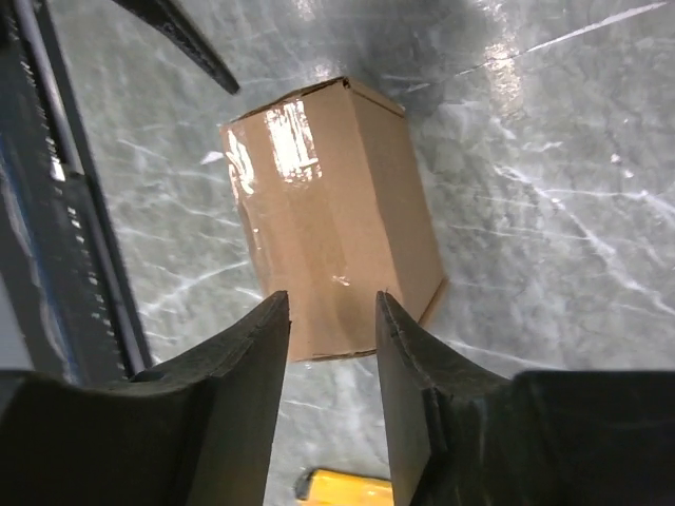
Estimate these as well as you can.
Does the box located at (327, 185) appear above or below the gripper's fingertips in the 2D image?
Above.
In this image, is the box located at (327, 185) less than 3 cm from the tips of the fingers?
No.
